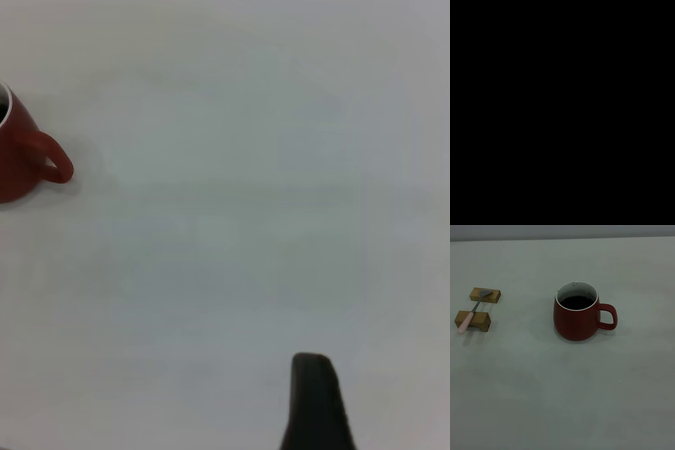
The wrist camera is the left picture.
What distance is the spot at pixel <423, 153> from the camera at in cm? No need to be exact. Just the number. 60
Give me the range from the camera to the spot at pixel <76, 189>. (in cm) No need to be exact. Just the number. 58
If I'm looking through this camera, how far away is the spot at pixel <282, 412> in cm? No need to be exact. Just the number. 47
